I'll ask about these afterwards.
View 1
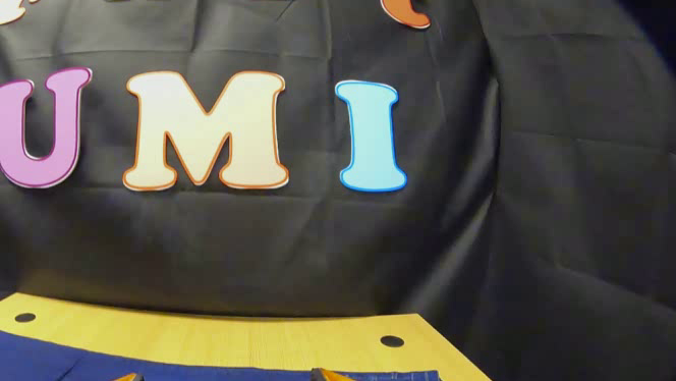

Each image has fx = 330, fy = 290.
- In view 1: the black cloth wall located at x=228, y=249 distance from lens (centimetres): 66.9
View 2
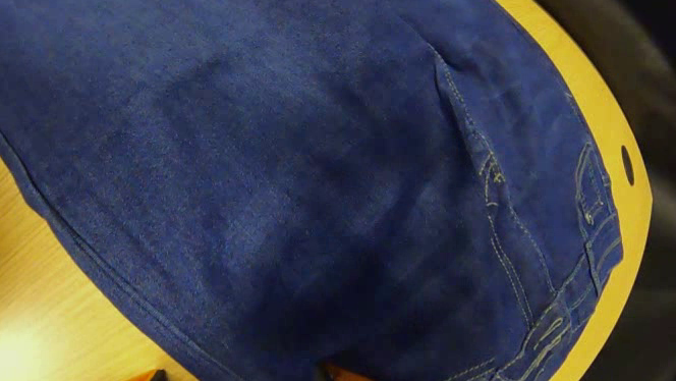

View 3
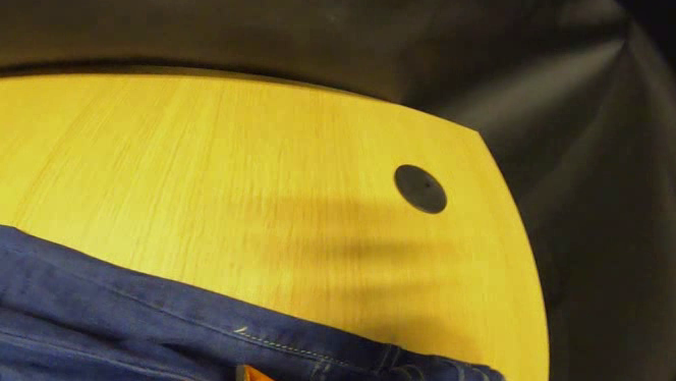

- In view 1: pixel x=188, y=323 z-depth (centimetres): 62.1
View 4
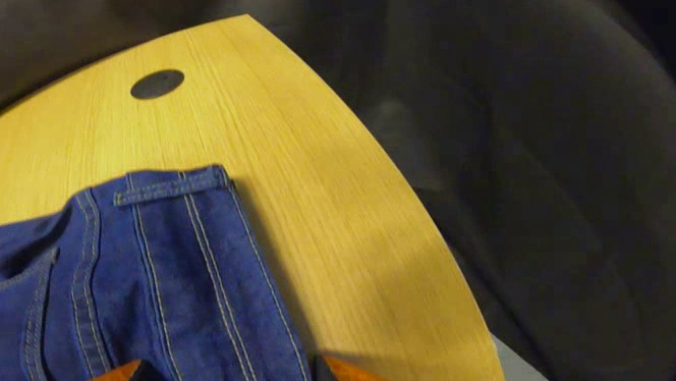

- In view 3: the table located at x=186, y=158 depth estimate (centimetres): 24.9
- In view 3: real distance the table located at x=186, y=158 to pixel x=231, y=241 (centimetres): 9.4
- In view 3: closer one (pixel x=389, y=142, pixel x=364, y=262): pixel x=364, y=262
